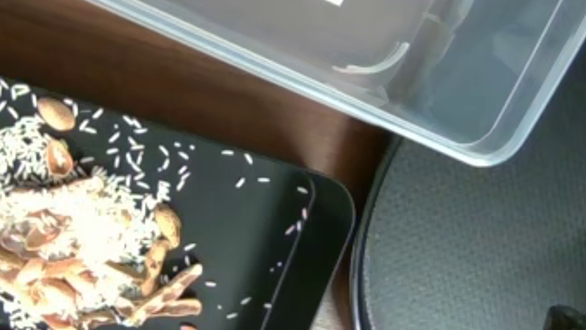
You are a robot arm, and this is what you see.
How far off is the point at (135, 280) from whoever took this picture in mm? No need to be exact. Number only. 318
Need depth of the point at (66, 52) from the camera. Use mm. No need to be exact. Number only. 284
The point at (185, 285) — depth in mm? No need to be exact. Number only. 328
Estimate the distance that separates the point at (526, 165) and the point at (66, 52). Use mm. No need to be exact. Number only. 289
